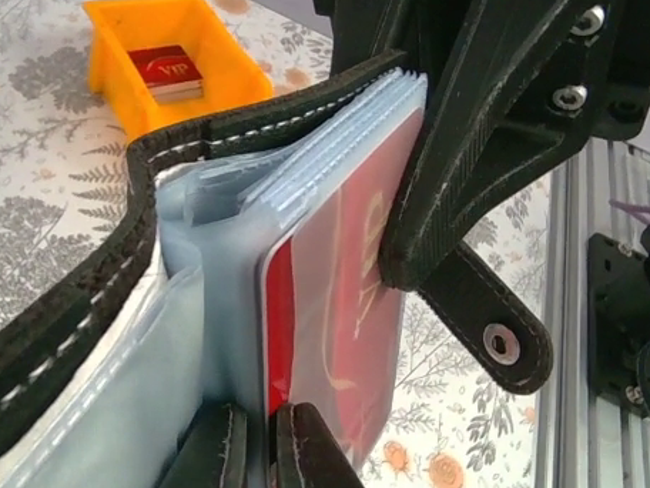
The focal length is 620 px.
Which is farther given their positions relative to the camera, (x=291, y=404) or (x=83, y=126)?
(x=83, y=126)

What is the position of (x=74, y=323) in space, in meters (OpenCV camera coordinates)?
(-0.026, 0.008, 0.063)

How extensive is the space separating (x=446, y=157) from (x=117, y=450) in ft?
0.243

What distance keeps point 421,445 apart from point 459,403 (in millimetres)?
56

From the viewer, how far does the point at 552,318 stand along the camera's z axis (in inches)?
23.79

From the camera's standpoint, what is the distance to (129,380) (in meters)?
0.072

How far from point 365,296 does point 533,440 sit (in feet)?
1.486

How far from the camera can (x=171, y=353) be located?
7.9cm

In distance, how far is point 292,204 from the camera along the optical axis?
8.2 centimetres

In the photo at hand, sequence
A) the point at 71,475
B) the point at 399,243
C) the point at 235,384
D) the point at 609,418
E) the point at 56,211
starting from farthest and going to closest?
the point at 609,418, the point at 56,211, the point at 399,243, the point at 235,384, the point at 71,475

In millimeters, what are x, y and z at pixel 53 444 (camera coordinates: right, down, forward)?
(-29, 21, 63)

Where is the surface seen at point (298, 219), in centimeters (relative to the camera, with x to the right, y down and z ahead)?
(-0.4, -0.3, 8.3)

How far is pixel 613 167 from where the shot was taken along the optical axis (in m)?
0.802

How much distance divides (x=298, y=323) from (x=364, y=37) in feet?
0.205

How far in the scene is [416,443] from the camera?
473mm

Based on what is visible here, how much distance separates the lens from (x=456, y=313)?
0.487 feet

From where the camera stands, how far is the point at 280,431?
0.083m

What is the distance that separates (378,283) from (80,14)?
62.5 cm

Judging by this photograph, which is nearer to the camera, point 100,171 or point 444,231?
point 444,231

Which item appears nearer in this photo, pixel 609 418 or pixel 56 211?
pixel 56 211

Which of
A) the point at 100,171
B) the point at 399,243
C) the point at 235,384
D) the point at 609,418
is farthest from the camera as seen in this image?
the point at 609,418

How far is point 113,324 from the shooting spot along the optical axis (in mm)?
70

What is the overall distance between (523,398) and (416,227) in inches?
18.32
